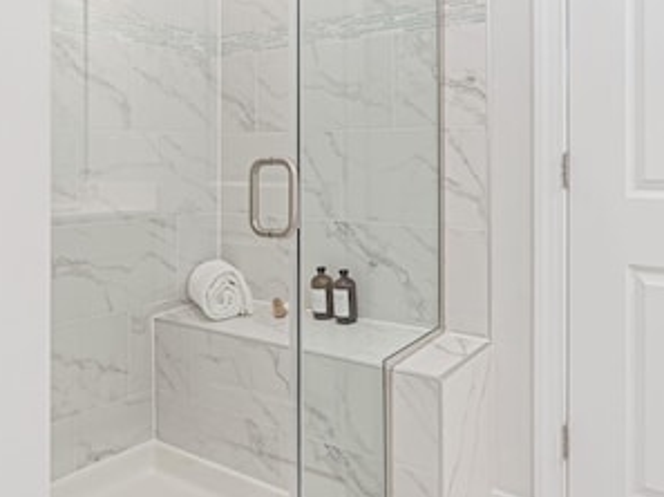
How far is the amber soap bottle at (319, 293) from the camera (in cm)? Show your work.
Opposite edges: (321, 265), (321, 320)
Physical span: about 15.1 cm
Span in the image = 320 - 265 = 55 px
Focal length: about 660 px
Depth = focal length * physical span / span in the image = 660 * 15.1 / 55 = 181.2 cm
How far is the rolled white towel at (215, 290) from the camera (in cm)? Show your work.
Opposite edges: (186, 289), (250, 289)
Physical span: about 20.0 cm
Span in the image = 250 - 186 = 64 px
Depth = focal length * physical span / span in the image = 660 * 20.0 / 64 = 206.2 cm
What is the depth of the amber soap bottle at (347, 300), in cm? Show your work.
Opposite edges: (345, 268), (346, 324)
Physical span: about 16.1 cm
Span in the image = sqrt((346 - 345)^2 + (324 - 268)^2) = 56 px
Depth = focal length * physical span / span in the image = 660 * 16.1 / 56 = 189.8 cm
